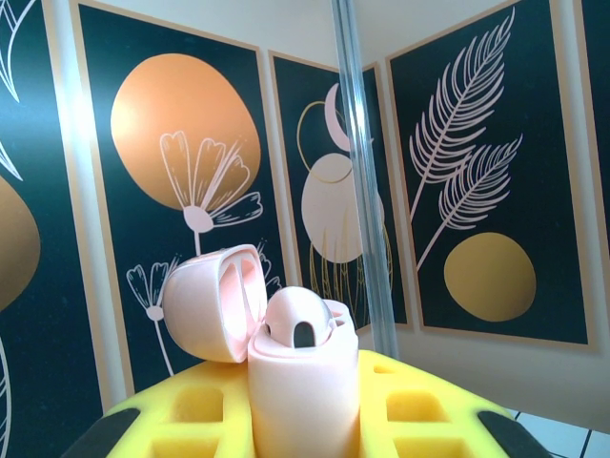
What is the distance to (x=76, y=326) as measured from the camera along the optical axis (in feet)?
1.595

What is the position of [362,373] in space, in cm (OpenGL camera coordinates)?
(1.2, -3.0, -7.8)

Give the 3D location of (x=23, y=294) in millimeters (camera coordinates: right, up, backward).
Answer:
(-337, -76, -450)

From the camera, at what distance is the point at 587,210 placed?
0.622 m

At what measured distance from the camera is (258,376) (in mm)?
64

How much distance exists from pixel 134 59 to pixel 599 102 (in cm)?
72.7

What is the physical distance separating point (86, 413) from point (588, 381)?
0.793 metres

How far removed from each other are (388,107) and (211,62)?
41.0 cm

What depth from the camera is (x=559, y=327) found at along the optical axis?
67.1 centimetres

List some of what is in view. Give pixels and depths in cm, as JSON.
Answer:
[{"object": "case", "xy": [300, 401], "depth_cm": 6.1}, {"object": "metal frame post", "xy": [362, 172], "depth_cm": 90.3}]

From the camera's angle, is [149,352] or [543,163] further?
[543,163]

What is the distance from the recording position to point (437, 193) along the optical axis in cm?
80.5

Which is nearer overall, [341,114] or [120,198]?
[120,198]

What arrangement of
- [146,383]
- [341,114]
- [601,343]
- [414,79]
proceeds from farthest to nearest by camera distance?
[341,114], [414,79], [601,343], [146,383]

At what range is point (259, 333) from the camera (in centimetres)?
7.5

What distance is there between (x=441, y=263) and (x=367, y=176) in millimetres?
264

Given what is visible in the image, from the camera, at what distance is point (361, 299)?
902mm

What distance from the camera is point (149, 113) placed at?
572mm
